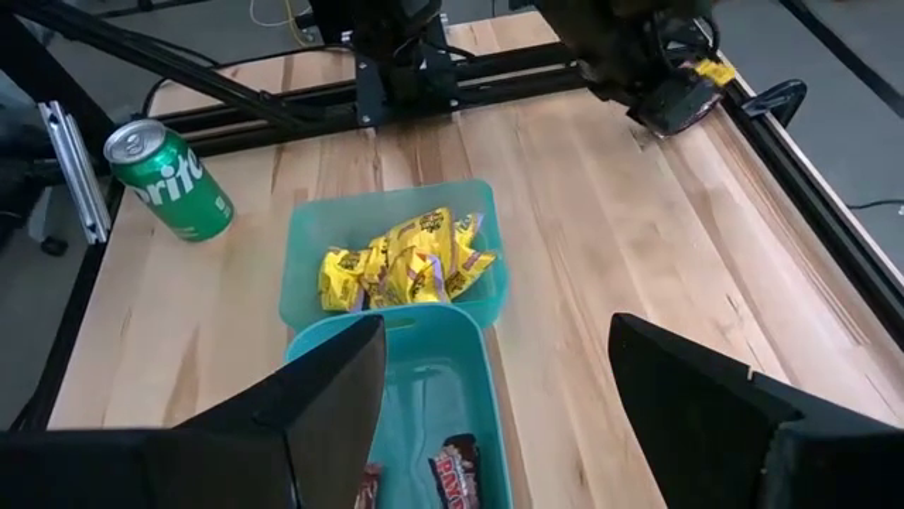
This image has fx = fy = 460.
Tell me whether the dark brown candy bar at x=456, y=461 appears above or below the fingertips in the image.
The dark brown candy bar at x=456, y=461 appears below the fingertips in the image.
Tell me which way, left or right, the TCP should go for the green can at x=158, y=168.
Left!
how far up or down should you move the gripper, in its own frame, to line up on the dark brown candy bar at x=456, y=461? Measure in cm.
You'd move 20.8 cm down.
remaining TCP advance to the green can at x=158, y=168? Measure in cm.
About 31.3 cm.
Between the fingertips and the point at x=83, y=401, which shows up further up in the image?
The fingertips are further up in the image.
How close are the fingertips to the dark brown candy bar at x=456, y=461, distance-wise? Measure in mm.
268 mm from the fingertips.
